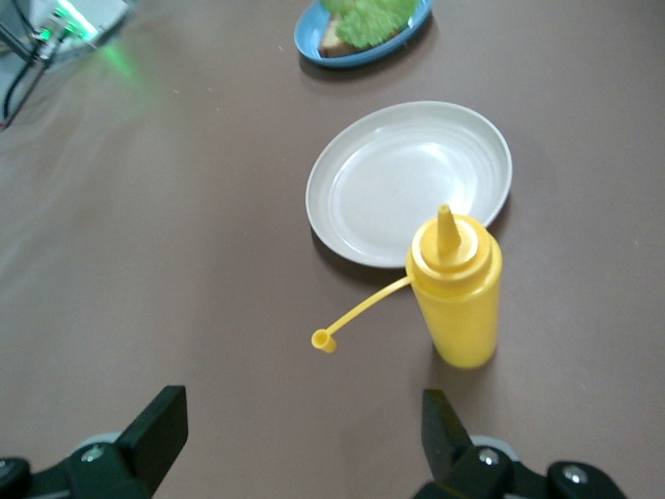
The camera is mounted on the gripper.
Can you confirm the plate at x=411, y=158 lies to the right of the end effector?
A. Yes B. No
A

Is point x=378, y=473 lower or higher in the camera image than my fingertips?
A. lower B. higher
A

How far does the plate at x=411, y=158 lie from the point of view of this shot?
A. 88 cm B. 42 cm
B

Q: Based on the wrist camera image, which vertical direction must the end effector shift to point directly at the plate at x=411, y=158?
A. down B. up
B

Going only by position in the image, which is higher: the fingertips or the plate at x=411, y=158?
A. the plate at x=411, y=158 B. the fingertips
A

